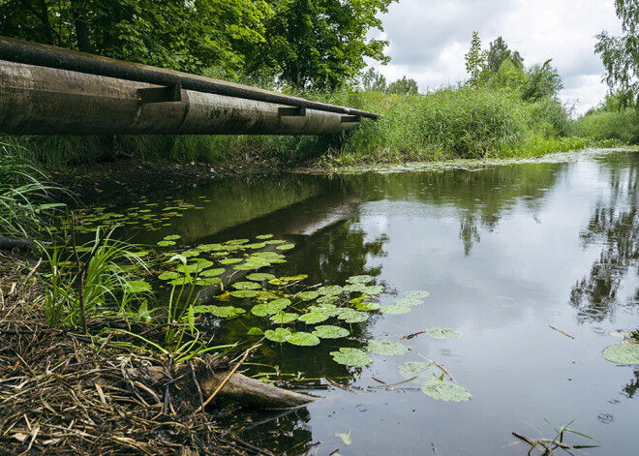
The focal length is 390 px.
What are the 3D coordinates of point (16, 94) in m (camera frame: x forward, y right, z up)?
(2.60, -2.02, 0.89)

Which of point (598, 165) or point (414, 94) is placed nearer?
point (598, 165)

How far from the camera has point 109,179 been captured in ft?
19.1

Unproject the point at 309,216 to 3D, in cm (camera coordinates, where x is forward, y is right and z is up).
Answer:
(382, -10, 11)

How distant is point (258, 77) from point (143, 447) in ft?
36.5

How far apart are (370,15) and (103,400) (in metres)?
18.3

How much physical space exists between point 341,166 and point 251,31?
3.59 m

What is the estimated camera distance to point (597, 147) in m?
14.8

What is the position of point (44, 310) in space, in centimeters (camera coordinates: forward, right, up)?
(150, -106, -32)

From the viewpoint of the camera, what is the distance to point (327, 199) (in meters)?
4.71

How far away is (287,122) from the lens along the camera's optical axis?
5.72 meters

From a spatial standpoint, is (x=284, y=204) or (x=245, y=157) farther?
(x=245, y=157)

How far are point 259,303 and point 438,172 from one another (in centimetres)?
588

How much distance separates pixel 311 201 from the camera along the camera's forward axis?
461cm

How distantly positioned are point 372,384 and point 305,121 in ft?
17.6

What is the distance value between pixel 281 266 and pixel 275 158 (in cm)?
695

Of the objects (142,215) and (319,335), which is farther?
(142,215)

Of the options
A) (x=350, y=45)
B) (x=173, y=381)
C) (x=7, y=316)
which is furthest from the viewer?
(x=350, y=45)

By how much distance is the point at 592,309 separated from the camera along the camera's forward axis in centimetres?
175

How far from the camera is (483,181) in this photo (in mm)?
5773

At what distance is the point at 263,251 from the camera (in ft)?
8.93

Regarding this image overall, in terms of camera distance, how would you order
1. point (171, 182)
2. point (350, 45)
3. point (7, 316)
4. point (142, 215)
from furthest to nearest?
point (350, 45), point (171, 182), point (142, 215), point (7, 316)

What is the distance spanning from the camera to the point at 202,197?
4.98 meters
